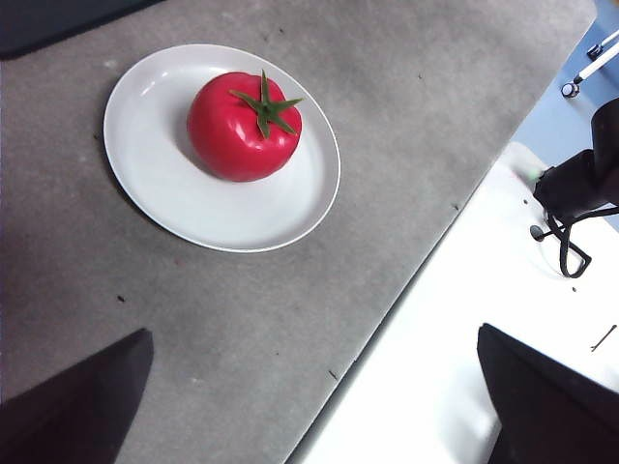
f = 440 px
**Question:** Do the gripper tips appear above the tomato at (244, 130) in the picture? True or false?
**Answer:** False.

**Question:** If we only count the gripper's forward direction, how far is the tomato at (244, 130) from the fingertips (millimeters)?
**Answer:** Close to 211 millimeters.

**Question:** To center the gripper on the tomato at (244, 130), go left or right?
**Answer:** From what I can see, left.

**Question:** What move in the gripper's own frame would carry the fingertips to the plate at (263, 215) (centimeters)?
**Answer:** The TCP reaches the plate at (263, 215) after a tool-frame translation of 4.4 centimeters left, 4.0 centimeters down and 23.2 centimeters forward.

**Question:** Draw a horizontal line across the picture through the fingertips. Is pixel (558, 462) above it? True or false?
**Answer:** False.

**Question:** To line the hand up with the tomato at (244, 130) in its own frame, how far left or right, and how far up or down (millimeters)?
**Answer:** Move the gripper 52 millimeters left and 30 millimeters up.

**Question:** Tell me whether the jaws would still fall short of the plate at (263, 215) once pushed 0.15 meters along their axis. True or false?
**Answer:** true

